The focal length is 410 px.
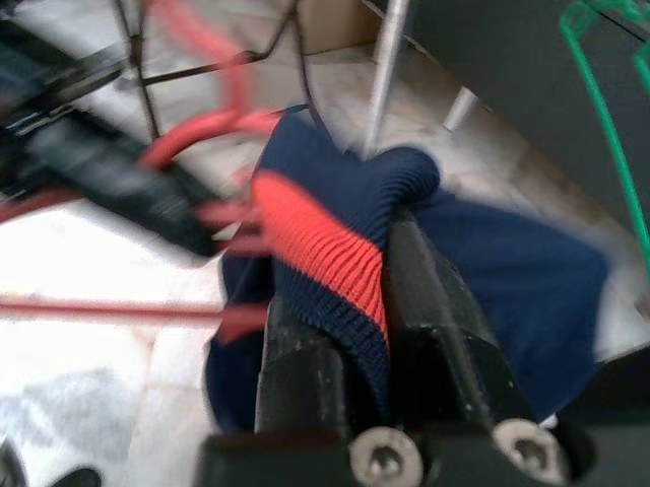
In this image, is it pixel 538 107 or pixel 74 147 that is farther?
pixel 538 107

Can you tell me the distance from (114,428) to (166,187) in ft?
2.521

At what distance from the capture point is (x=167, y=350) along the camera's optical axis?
82.4 cm

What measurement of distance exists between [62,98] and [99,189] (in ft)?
0.128

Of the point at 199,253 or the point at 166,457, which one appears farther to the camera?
the point at 166,457

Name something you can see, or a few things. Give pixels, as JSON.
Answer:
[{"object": "red ribbed band", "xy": [325, 259]}]

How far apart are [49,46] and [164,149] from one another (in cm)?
5.6

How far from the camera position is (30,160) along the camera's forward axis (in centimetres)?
13.8

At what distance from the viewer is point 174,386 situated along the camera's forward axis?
2.596 feet

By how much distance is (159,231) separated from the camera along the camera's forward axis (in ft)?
0.470

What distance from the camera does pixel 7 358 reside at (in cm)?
76.8

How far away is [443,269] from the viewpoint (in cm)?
6.5

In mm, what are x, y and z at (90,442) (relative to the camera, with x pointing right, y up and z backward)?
(-416, -362, -719)

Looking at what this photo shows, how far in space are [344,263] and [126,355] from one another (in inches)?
34.47

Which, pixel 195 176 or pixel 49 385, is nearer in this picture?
pixel 195 176

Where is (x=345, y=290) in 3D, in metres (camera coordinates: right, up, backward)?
(0.003, -0.007, -0.059)

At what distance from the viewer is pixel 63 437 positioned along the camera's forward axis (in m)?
0.717

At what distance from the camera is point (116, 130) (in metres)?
0.159
